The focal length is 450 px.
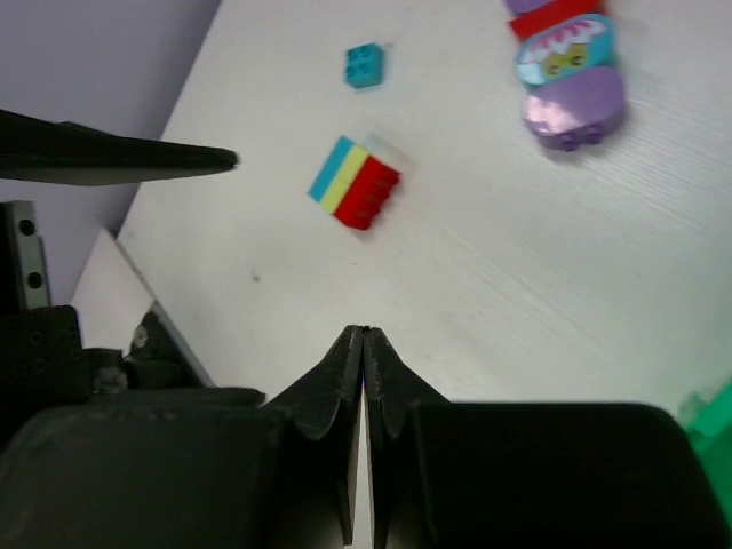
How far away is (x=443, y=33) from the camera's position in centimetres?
38.9

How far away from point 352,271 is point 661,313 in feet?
0.804

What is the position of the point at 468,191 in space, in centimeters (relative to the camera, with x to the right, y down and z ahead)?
(8.6, -6.6, 36.6)

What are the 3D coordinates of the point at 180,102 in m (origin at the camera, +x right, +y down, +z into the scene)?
(-0.248, -0.232, 0.610)

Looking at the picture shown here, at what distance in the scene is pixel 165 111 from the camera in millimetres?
659

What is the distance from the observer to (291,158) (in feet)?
1.579

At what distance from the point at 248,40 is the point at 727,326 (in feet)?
1.785

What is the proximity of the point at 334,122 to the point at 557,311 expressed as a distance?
0.276m

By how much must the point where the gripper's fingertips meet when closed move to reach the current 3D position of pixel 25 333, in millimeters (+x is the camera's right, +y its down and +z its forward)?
(-120, 1, 10)

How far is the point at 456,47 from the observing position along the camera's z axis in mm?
381

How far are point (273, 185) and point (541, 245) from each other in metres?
0.289

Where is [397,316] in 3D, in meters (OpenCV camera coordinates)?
(0.031, 0.038, 0.394)

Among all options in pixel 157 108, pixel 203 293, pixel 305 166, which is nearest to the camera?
pixel 305 166

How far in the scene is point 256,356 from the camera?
486 mm

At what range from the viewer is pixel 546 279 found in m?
0.327

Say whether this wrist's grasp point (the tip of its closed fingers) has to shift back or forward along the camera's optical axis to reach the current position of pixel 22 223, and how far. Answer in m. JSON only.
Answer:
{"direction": "forward", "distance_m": 0.024}

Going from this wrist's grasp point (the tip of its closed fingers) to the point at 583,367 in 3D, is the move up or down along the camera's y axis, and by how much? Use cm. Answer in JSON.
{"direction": "down", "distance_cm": 4.5}

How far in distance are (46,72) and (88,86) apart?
0.047 meters

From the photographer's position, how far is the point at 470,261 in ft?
1.181

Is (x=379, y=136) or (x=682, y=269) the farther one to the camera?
(x=379, y=136)

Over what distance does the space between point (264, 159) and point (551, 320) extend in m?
0.345

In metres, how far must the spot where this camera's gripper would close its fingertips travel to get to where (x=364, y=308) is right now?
0.265

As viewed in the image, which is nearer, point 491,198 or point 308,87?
point 491,198

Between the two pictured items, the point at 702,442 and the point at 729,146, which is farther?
the point at 729,146

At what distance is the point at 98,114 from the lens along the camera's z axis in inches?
23.75

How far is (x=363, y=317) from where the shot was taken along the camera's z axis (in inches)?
16.30

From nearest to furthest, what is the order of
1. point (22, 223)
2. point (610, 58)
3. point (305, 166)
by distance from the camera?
point (22, 223) < point (610, 58) < point (305, 166)
